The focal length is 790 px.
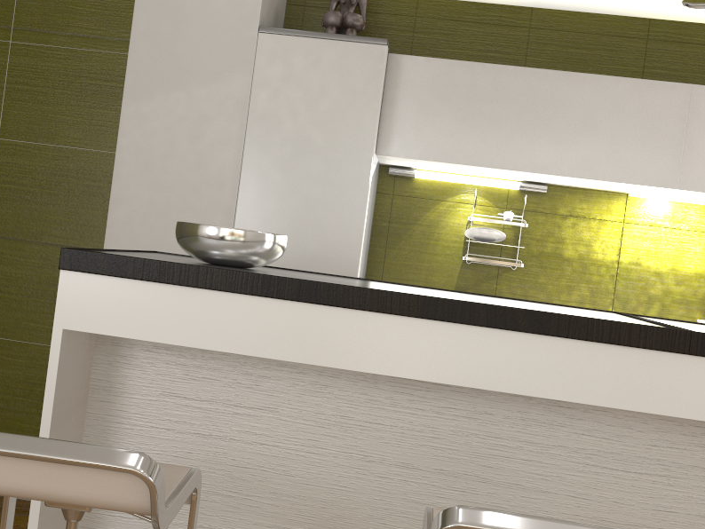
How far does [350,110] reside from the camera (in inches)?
125

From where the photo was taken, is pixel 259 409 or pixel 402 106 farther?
pixel 402 106

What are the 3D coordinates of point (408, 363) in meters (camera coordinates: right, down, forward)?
(0.13, 0.23, 1.82)

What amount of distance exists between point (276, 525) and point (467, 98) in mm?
1953

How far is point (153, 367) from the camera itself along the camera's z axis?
6.85 feet

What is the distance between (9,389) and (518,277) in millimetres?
2272

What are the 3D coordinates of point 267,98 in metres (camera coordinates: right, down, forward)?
(-0.35, -0.68, 3.22)

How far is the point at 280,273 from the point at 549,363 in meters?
0.74

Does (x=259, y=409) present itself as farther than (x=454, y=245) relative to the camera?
No

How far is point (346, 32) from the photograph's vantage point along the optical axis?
3334 millimetres

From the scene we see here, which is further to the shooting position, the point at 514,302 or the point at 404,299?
the point at 514,302

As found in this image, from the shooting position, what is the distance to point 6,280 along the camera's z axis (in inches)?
130

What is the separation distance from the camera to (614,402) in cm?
178

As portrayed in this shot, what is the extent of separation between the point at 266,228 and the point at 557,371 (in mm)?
1688

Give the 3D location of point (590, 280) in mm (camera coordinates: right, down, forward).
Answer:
(1073, 74, 3562)

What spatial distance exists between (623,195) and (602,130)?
444mm

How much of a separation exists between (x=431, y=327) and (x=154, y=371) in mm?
772

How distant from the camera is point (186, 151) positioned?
3245mm

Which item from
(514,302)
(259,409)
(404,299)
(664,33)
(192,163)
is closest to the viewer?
(404,299)

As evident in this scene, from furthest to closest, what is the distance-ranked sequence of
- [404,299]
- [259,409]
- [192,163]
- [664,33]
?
[664,33], [192,163], [259,409], [404,299]

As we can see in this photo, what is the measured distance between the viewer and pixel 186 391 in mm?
2079

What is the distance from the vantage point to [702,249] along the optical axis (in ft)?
11.5

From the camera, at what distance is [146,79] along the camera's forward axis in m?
3.26
